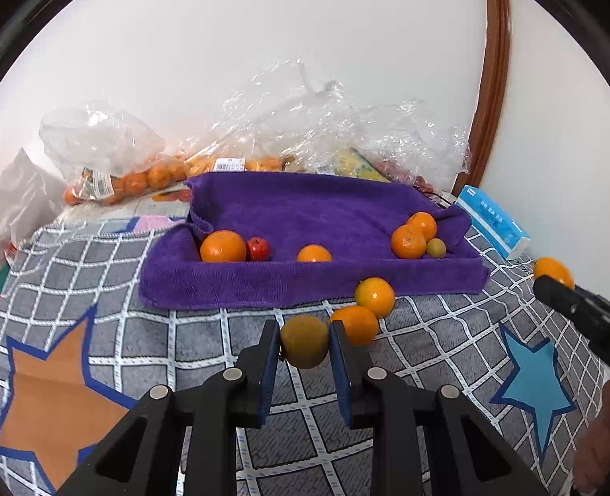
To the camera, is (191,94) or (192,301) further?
(191,94)

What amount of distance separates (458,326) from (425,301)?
0.04m

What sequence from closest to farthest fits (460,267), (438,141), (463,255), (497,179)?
1. (460,267)
2. (463,255)
3. (438,141)
4. (497,179)

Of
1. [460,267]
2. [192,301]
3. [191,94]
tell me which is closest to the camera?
[192,301]

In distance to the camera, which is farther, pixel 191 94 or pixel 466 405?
pixel 191 94

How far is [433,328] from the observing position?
0.19m

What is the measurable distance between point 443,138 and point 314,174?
1.206 ft

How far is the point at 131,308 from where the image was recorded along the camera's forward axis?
15.2 centimetres

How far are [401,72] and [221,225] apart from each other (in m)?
0.51

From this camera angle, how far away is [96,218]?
25.0 centimetres

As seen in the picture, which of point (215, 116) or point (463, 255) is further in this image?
point (215, 116)

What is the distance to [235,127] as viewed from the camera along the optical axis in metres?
0.36

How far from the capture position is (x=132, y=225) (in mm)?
247

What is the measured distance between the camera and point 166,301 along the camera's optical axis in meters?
0.16

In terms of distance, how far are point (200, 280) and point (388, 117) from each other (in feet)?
1.23

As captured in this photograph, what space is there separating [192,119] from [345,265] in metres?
0.40

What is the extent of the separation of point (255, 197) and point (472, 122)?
0.66 meters

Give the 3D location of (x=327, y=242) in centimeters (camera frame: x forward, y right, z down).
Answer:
(27.1, 2.4, -0.6)

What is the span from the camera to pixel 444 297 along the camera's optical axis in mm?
229

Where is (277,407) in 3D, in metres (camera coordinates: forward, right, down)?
(0.124, -0.017, 0.095)

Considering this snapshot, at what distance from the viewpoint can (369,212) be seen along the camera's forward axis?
35.1 centimetres

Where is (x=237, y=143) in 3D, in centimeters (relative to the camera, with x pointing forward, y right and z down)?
(36.9, -11.0, -17.5)

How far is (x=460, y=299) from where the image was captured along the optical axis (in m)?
0.23
